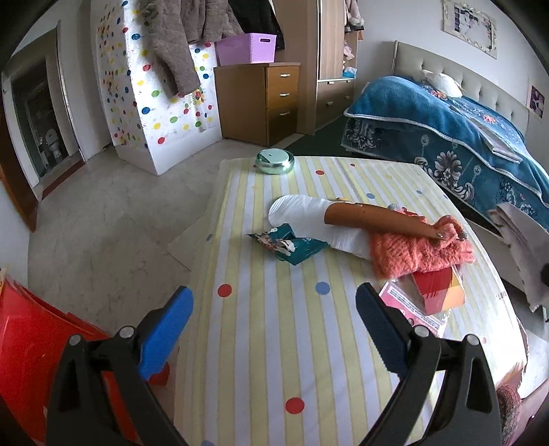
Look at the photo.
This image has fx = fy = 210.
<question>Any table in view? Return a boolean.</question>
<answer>true</answer>
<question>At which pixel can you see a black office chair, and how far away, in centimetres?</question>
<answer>not found</answer>
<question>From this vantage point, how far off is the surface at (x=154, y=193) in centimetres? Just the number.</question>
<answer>108.0</answer>
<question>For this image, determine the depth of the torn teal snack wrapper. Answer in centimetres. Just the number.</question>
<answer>20.6</answer>
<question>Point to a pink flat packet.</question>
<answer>(x=408, y=305)</answer>
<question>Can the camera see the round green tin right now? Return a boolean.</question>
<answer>true</answer>
